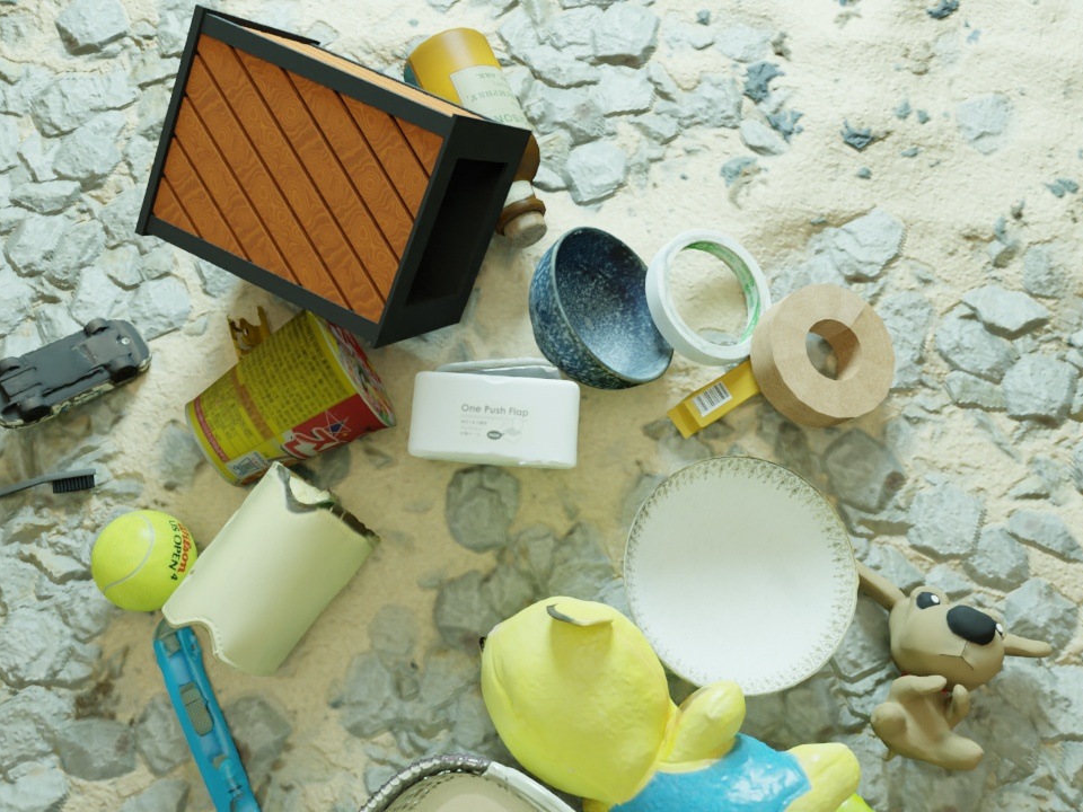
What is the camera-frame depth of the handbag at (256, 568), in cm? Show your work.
Edge pixels: (335, 496), (211, 650)
Physical span across the line of sight ≈ 12.4 cm
Apparent span = √((335 − 211)² + (650 − 496)²) = 198 px
Focal length ≈ 1040 px
Distance from the camera = focal length × physical span ÷ apparent span = 1040 × 12.4 ÷ 198 = 65.1 cm
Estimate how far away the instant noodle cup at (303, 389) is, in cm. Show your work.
Edge pixels: (190, 425), (366, 355)
Physical span across the line of sight ≈ 12.6 cm
Apparent span = √((366 − 190)² + (425 − 355)²) = 189 px
Distance from the camera = focal length × physical span ÷ apparent span = 1040 × 12.6 ÷ 189 = 69.3 cm
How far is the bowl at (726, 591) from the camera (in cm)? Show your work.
Edge pixels: (748, 457), (750, 696)
Physical span across the line of sight ≈ 15.3 cm
Apparent span = √((750 − 748)² + (696 − 457)²) = 239 px
Distance from the camera = focal length × physical span ÷ apparent span = 1040 × 15.3 ÷ 239 = 66.6 cm
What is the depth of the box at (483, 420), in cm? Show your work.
Edge pixels: (411, 407), (579, 415)
Physical span across the line of sight ≈ 11.0 cm
Apparent span = √((579 − 411)² + (415 − 407)²) = 168 px
Distance from the camera = focal length × physical span ÷ apparent span = 1040 × 11.0 ÷ 168 = 68.1 cm
